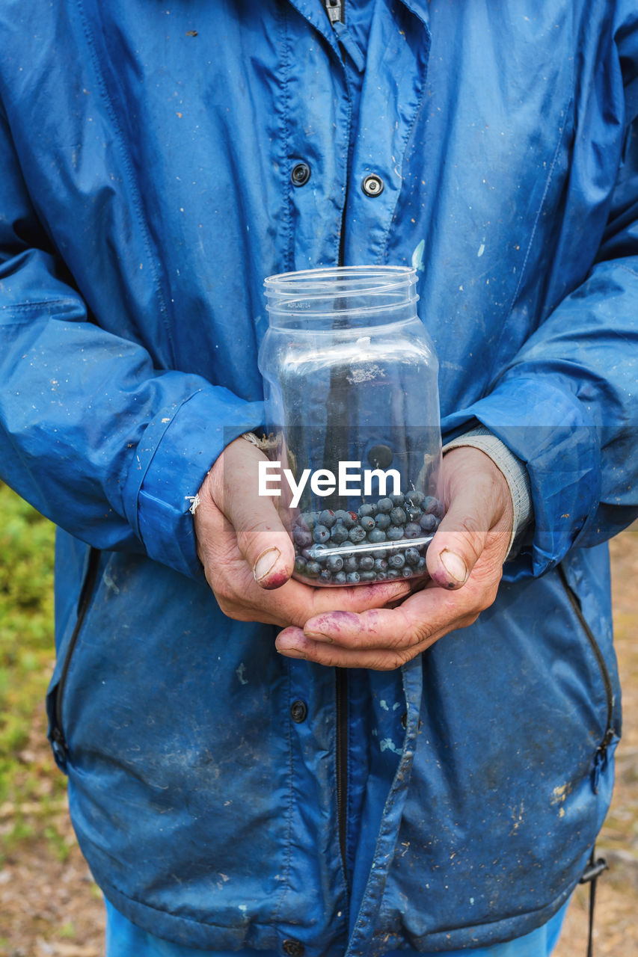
Give me the range from the camera to the point at (316, 22).

Approx. 73.7cm

Where along the depth axis is the glass jar, counting from the camera?

Approx. 73.7cm

Under 100cm from the camera, the point at (200, 235)? (yes/no)

Yes

Estimate how far from the lens the point at (508, 490) is.

Approx. 72.5cm

Depth of the point at (580, 807) from the viewer?

Approx. 82.0cm

How far would I have to move to get from the point at (508, 490) to the point at (200, 235) in a straight line?

Approx. 21.6cm

